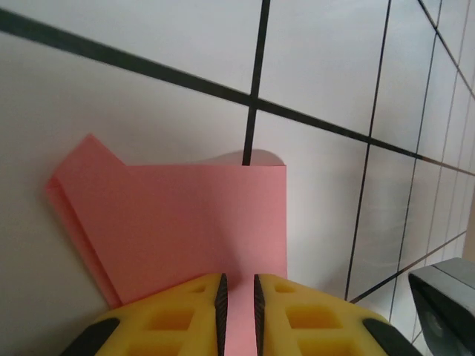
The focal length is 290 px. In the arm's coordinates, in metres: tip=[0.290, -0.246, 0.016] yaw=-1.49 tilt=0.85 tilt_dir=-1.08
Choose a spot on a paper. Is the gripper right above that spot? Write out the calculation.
Paper: at (185, 222)
Where the gripper would land: (229, 280)
Offset right in the image ≈ -0.016 m
Offset up in the image ≈ 0.023 m
Image right, in the arm's axes = (cos(yaw), sin(yaw)) = (cos(-1.49), sin(-1.49)) = (0.081, -0.997)
Image up, in the arm's axes = (-sin(yaw), cos(yaw)) = (0.997, 0.081)
Move = offset right × image right + offset up × image up = -0.016 × (0.081, -0.997) + 0.023 × (0.997, 0.081) = (0.022, 0.018) m
New position = tip + move = (0.290, -0.246) + (0.022, 0.018) = (0.312, -0.228) m
Length of the move = √(0.022² + 0.018²) = 0.028 m
Lined up (within 0.02 m)? 0.028 ≥ 0.02, so no
